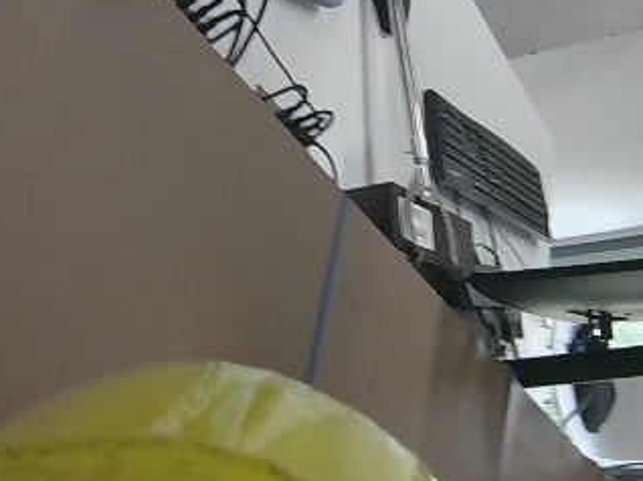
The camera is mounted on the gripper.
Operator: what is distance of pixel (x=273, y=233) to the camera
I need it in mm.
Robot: 798
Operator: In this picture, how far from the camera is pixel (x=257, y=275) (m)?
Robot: 0.769
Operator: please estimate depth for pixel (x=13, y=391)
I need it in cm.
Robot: 55.5
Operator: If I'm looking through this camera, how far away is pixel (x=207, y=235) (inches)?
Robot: 28.4
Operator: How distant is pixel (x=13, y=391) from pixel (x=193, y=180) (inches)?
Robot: 8.8
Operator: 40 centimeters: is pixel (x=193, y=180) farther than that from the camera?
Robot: yep
